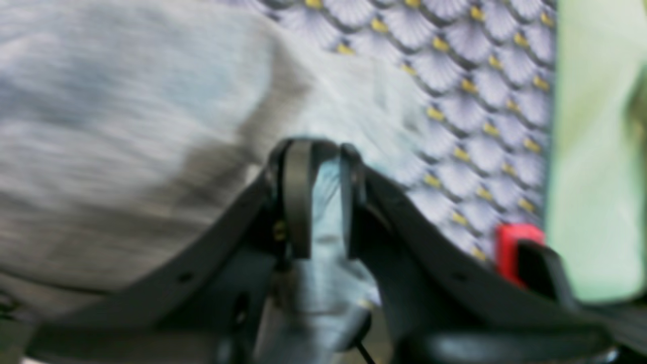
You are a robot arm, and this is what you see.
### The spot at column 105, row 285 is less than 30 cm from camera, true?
Yes.

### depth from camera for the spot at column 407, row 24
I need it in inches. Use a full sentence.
From the viewpoint of this photo, the spot at column 407, row 24 is 6.3 in away.

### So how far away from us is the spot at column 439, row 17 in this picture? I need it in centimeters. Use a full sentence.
Looking through the camera, the spot at column 439, row 17 is about 16.5 cm away.

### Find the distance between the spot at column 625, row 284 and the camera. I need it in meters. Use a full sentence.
From the viewpoint of this photo, the spot at column 625, row 284 is 0.232 m away.

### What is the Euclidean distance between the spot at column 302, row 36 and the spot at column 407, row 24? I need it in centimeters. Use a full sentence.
The real-world distance between the spot at column 302, row 36 and the spot at column 407, row 24 is approximately 6.4 cm.

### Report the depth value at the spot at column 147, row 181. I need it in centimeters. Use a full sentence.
The spot at column 147, row 181 has a depth from the camera of 10.9 cm.

